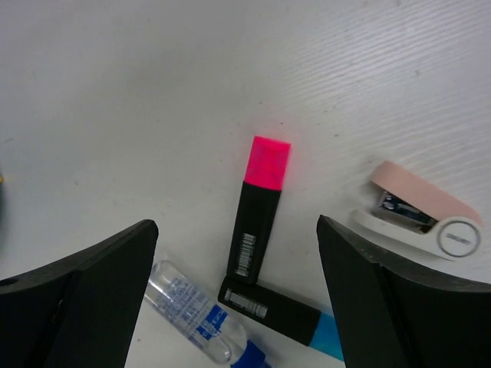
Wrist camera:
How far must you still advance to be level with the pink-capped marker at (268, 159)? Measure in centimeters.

That'd be 6.1 centimeters.

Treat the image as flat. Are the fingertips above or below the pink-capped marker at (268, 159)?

In the image, the fingertips are below the pink-capped marker at (268, 159).

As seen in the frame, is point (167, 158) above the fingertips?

Yes.

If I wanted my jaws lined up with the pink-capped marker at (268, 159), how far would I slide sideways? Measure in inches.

It's 0.8 inches right.

